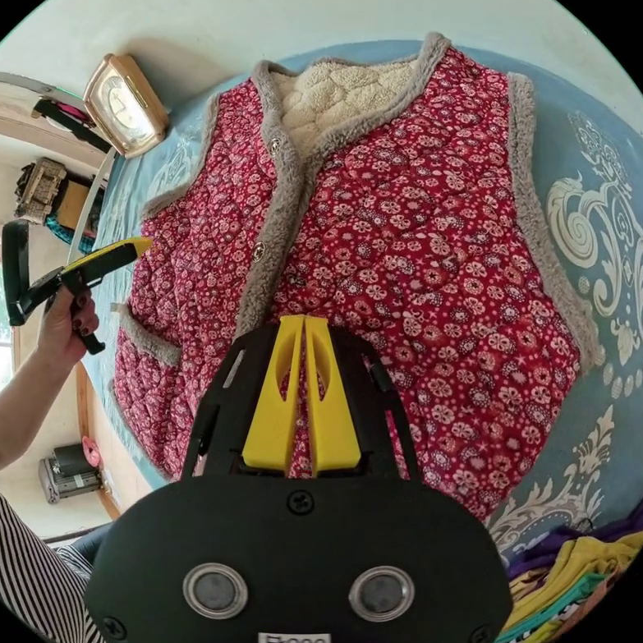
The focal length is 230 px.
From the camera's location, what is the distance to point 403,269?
199 mm

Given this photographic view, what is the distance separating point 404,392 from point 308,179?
9.35 inches

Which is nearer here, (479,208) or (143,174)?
(479,208)

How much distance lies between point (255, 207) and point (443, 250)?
0.209 m

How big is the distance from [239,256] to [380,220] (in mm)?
165

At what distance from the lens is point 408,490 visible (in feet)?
0.154

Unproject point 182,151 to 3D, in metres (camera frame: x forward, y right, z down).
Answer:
(0.418, -0.336, -0.428)

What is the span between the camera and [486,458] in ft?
0.447

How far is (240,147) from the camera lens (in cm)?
26.7

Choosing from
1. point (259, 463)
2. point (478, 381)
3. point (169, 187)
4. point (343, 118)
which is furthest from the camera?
point (169, 187)

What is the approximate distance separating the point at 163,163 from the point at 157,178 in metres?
0.052

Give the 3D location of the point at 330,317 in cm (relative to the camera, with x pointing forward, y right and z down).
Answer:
(22.4, 0.9, -0.4)

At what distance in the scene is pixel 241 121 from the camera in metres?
0.276

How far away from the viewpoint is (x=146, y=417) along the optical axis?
0.956 ft

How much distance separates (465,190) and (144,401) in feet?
1.650

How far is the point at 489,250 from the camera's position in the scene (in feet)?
0.537

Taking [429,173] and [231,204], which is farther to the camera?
[231,204]

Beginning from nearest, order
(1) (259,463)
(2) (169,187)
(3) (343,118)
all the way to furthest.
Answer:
(1) (259,463)
(3) (343,118)
(2) (169,187)

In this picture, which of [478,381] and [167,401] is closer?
[478,381]

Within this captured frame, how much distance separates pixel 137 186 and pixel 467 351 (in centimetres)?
90.4

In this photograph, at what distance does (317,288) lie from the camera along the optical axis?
0.232m

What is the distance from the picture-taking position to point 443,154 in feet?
0.596

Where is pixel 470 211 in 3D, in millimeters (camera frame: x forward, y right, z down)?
(171, 136, -98)
